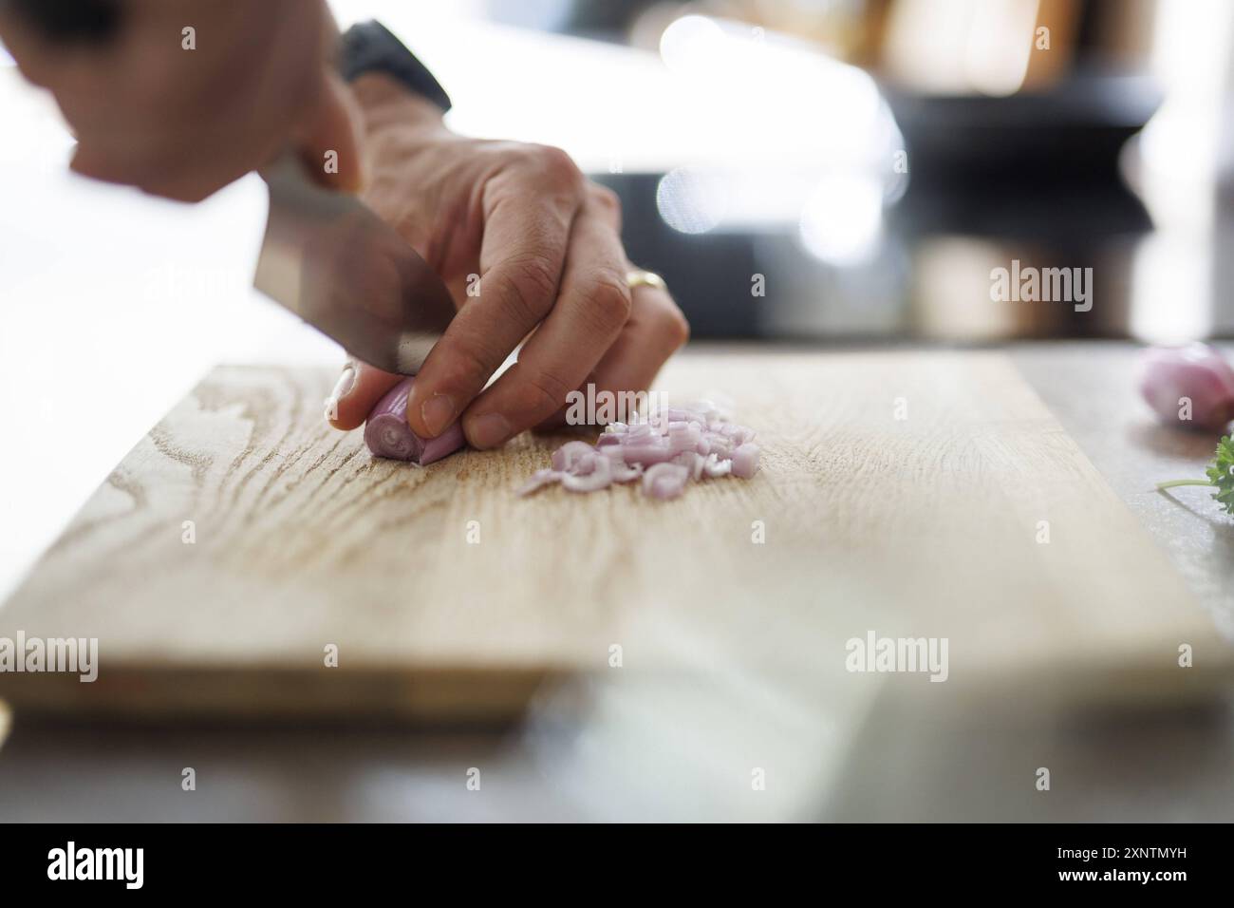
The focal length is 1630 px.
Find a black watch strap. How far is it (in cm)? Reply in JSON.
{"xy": [386, 61], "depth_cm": 57.5}
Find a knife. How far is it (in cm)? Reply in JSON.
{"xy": [349, 274], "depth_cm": 45.0}
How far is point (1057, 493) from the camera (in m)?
0.443
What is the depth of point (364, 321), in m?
0.461
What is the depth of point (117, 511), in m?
0.429
